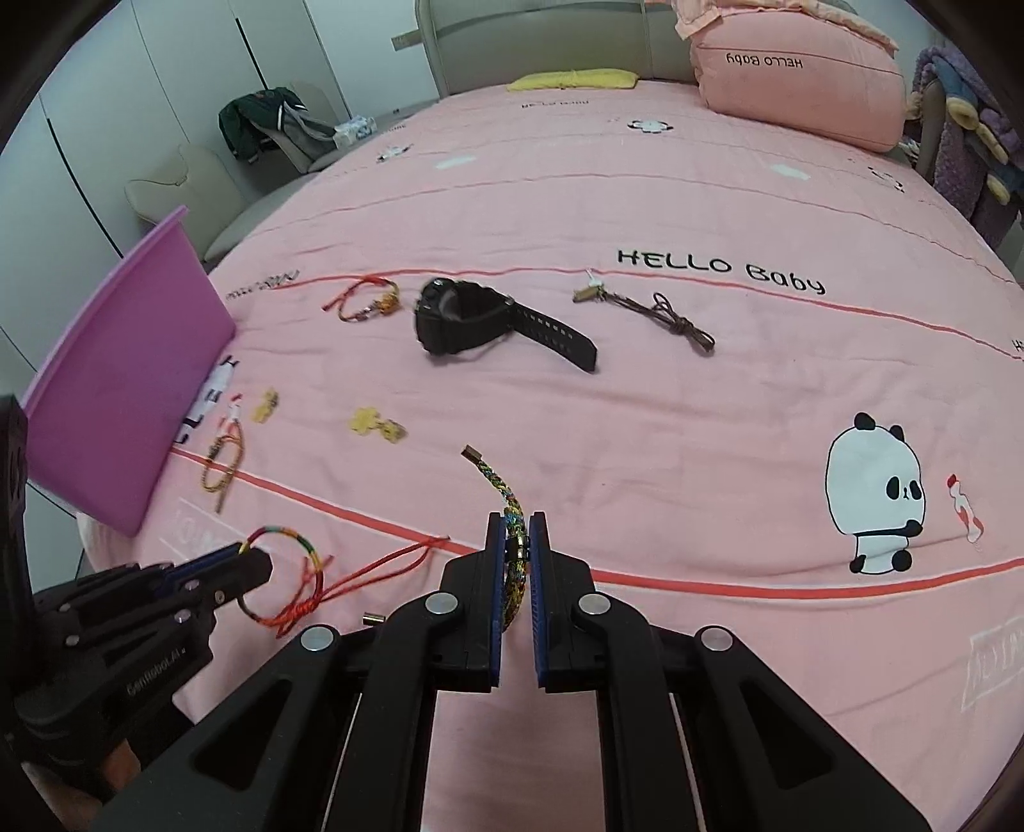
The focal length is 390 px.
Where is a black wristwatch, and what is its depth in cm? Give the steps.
Location: (460, 316)
Opposite edges: (415, 314), (576, 331)
Apparent span = √((576 - 415)² + (331 - 314)²) = 162 px
Actual span ≈ 10.7 cm
Depth = focal length · actual span / apparent span = 390 · 10.7 / 162 = 25.8 cm
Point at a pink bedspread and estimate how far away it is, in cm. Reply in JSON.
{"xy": [720, 489], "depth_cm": 18.1}
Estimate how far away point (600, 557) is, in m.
0.17
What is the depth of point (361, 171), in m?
0.70
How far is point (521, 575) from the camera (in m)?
0.11
